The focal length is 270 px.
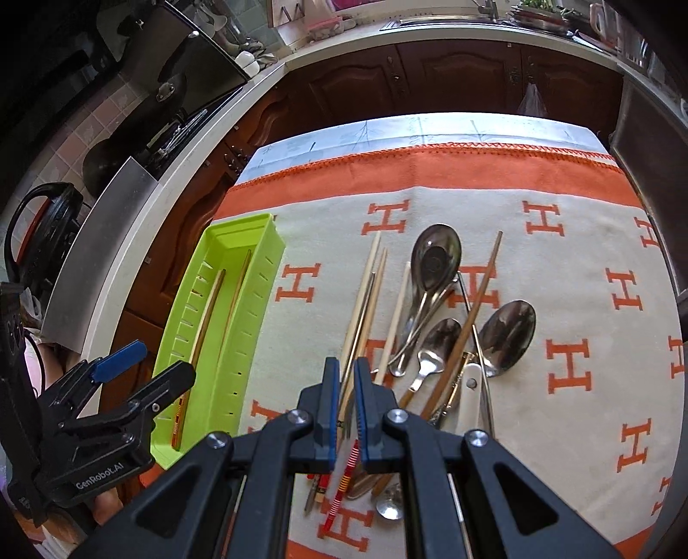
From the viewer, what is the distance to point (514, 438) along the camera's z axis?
146mm

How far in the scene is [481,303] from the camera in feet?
0.611

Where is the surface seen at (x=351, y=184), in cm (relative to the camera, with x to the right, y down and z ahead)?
(0.8, -14.4, 31.6)

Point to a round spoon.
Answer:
[510, 336]

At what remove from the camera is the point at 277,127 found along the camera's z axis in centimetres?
63.6

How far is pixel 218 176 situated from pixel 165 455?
52.9 cm

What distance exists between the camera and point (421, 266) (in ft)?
0.701

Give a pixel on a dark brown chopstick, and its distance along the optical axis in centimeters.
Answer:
(471, 318), 18.3 centimeters

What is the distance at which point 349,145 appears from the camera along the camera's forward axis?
366mm

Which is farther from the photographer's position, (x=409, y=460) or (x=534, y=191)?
(x=534, y=191)

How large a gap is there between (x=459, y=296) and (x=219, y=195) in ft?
1.722

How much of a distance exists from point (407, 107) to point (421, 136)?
1.652 feet

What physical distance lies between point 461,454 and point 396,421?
0.024m

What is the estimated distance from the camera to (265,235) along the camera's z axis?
10.35 inches

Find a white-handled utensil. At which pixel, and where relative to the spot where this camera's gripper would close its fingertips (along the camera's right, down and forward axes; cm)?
[471, 387], offset (8.4, 2.5, 2.6)

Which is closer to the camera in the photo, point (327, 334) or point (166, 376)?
point (166, 376)

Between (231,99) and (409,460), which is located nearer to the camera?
(409,460)

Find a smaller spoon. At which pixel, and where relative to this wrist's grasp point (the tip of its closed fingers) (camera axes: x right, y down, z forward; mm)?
(443, 340), offset (76, -2, 64)

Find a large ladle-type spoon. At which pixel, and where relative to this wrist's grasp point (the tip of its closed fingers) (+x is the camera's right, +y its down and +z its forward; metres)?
(434,258), offset (0.073, -0.068, 0.077)

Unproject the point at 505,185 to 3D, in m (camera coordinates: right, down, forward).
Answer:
(0.182, -0.126, 0.239)

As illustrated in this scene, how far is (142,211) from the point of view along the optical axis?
356 millimetres

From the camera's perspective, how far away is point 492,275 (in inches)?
8.18
